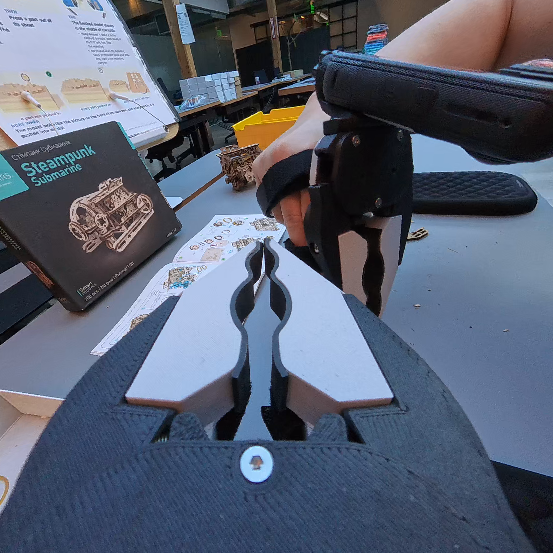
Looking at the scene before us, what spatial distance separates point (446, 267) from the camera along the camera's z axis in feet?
1.025

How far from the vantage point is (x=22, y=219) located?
27.1cm

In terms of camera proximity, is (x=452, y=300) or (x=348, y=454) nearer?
(x=348, y=454)

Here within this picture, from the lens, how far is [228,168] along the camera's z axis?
22.27 inches

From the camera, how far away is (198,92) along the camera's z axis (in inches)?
118.56

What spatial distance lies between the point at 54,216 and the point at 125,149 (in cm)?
13.9

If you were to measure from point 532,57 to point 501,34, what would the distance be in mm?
32

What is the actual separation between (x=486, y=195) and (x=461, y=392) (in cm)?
30.9

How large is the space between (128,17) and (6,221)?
6.735 metres

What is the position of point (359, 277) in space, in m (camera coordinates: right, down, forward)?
(0.056, 0.000, 0.195)

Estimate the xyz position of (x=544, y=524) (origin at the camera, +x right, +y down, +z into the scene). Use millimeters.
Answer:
(120, 111, 135)

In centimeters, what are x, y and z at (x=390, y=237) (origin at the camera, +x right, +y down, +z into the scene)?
(8.1, -2.8, 20.3)

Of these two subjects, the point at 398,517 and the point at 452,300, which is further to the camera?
the point at 452,300

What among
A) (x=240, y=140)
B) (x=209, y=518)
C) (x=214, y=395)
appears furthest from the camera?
(x=240, y=140)

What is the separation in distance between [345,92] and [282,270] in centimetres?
10.8

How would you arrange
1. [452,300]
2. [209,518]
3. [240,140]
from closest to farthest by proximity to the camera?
[209,518] → [452,300] → [240,140]

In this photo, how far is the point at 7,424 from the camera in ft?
0.713

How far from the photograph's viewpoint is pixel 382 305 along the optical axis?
217mm

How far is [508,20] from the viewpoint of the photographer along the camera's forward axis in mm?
230

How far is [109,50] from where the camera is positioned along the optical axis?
43.8 cm

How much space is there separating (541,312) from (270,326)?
23.4cm

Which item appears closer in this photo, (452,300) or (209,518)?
(209,518)

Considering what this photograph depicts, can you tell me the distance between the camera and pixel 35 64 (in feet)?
1.134
